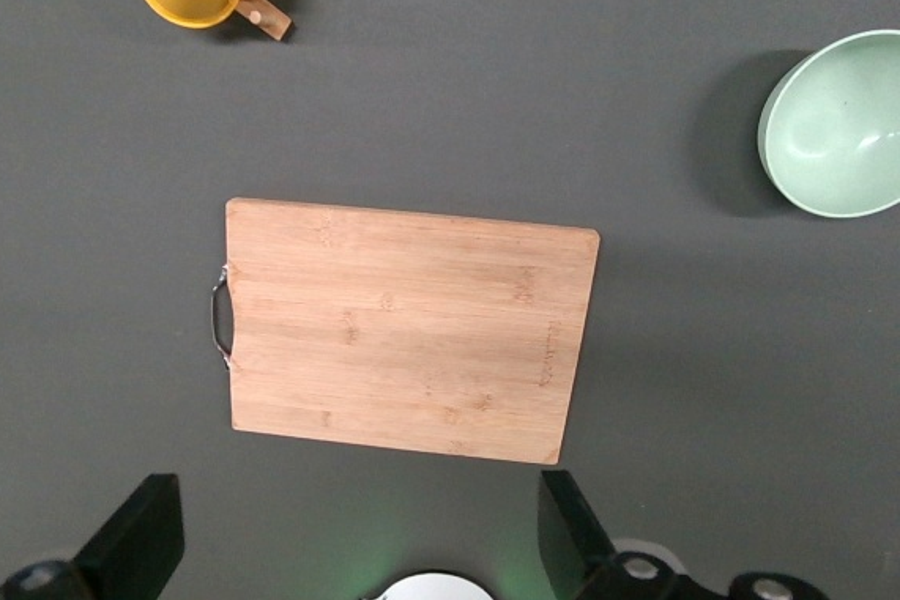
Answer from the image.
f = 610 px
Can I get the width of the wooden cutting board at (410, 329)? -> 0.326m.
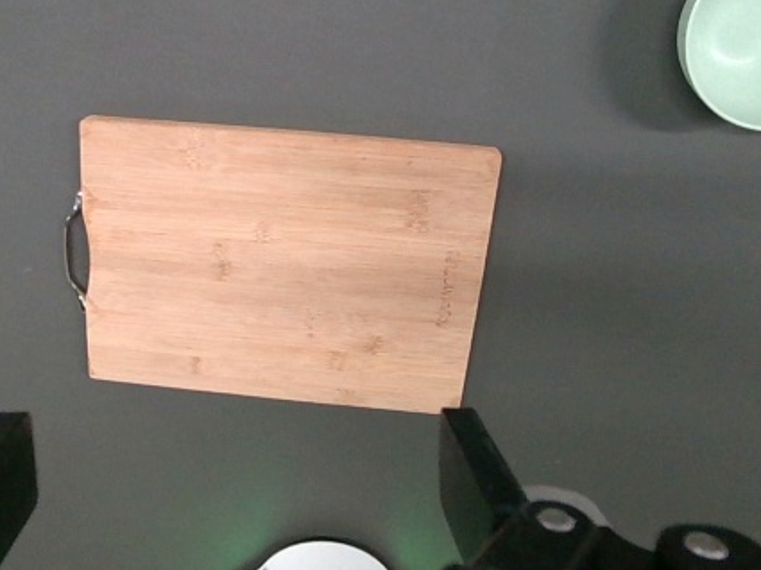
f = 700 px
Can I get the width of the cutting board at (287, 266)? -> 0.328m.
